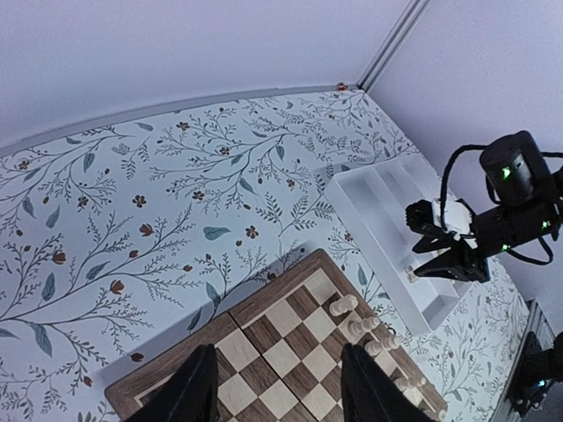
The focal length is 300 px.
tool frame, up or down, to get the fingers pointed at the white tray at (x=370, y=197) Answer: Down
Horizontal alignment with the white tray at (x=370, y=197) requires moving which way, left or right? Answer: Right
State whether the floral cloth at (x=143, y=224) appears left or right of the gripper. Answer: Left
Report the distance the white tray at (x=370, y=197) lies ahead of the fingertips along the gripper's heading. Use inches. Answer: Roughly 14.9in
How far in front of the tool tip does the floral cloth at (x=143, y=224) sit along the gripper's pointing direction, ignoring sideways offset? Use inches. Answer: Roughly 8.5in
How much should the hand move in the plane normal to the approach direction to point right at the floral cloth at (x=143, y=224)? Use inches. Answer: 6.1in to the left and 2.7in down
